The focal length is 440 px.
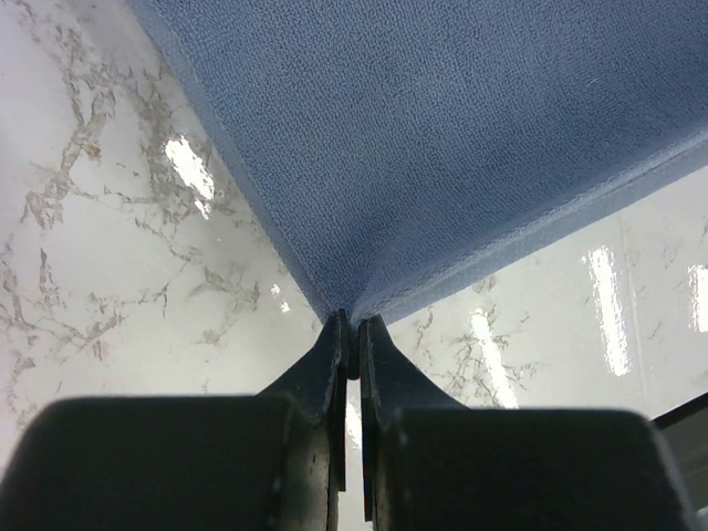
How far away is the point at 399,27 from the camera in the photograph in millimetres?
156

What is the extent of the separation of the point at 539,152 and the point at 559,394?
6.31 inches

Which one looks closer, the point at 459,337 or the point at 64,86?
the point at 64,86

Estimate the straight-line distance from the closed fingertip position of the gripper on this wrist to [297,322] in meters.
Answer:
0.063

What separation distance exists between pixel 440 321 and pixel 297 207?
0.099 meters

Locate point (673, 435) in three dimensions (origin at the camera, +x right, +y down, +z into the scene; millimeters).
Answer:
(221, 119, 303)

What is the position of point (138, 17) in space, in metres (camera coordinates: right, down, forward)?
(-0.075, -0.084, 0.145)

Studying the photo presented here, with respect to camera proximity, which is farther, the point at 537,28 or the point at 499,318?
the point at 499,318

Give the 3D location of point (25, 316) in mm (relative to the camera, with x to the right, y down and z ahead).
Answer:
(-138, 21, 177)

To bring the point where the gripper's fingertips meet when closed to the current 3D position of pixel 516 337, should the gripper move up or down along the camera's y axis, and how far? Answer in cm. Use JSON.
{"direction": "down", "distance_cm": 2.1}

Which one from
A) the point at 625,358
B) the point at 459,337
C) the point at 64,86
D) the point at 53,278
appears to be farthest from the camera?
the point at 625,358

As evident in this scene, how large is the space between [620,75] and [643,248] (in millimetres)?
100

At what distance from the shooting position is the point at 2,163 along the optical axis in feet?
0.504

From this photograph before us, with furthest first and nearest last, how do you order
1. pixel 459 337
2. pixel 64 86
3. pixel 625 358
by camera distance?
pixel 625 358 > pixel 459 337 > pixel 64 86

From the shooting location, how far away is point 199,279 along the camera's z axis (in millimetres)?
187

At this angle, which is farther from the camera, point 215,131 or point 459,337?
point 459,337

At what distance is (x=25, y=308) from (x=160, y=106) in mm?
101

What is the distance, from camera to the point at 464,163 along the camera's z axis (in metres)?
0.175

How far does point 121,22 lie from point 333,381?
0.465ft

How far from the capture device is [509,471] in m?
0.030

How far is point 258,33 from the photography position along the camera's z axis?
14.9cm

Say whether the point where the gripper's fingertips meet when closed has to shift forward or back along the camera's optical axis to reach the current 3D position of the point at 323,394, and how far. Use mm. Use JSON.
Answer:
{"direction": "back", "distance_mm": 70}

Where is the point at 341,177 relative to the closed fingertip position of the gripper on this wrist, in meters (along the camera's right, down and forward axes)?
(-0.006, -0.054, 0.020)

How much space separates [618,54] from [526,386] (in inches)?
6.99

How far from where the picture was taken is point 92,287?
178 millimetres

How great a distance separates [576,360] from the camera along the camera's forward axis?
256 mm

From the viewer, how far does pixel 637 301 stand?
24.8 centimetres
